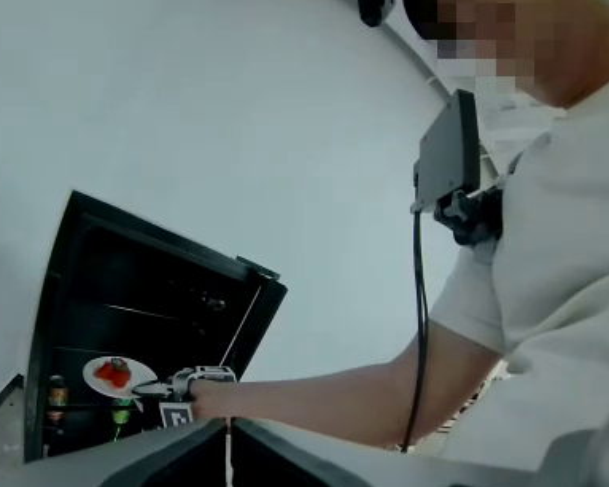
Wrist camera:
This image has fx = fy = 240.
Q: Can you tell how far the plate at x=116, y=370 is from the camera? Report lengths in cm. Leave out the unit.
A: 31.2
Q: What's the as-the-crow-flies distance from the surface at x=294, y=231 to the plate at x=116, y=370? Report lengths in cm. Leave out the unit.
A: 92.1
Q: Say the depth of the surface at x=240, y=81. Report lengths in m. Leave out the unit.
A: 0.942
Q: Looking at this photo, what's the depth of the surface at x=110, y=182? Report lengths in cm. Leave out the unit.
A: 75.2
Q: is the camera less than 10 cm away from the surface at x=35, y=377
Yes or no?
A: No
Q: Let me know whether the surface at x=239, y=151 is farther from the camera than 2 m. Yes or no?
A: No
